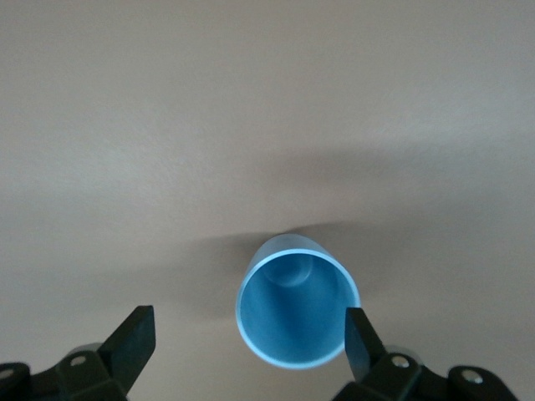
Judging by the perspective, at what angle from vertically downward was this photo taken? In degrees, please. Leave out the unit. 6
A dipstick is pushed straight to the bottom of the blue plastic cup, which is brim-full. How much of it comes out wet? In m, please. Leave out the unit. 0.10
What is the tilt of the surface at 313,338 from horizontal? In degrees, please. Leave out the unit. 81
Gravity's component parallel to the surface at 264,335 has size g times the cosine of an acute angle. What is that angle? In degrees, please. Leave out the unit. 4
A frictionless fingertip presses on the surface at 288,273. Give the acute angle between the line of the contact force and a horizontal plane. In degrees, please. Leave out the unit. 88
